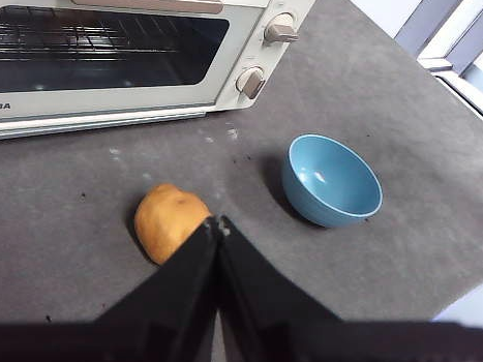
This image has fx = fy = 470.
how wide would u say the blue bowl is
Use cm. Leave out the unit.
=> 11.7
